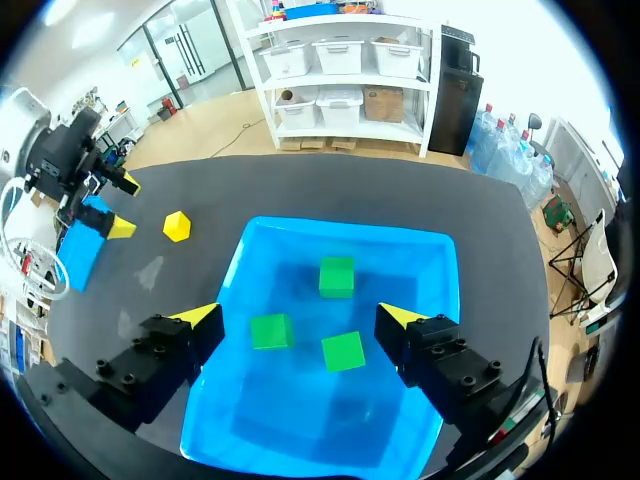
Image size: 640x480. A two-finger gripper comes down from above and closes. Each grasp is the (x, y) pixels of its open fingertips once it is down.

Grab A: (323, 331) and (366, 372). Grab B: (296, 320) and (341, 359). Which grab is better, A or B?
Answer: A

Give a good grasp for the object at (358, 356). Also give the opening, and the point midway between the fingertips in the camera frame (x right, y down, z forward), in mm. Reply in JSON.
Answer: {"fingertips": [[315, 357], [372, 345]], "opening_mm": 52, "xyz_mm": [32, 104, 162]}

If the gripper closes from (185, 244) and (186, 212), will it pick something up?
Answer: Yes

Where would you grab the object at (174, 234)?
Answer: [[173, 244], [189, 215]]

